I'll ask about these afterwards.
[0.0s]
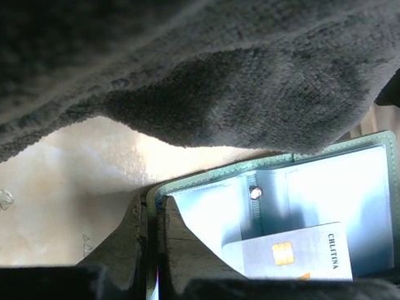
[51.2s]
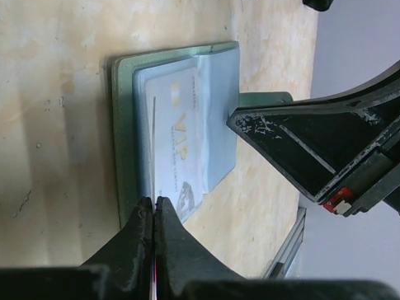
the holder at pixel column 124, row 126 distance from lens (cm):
16.1
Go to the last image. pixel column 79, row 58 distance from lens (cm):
13.7
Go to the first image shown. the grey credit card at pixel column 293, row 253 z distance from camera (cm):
15.8
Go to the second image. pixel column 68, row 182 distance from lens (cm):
13.9
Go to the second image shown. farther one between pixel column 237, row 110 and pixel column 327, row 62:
pixel column 327, row 62
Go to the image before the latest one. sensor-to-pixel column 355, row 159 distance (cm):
17.7
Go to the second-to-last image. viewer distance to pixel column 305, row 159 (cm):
17.2
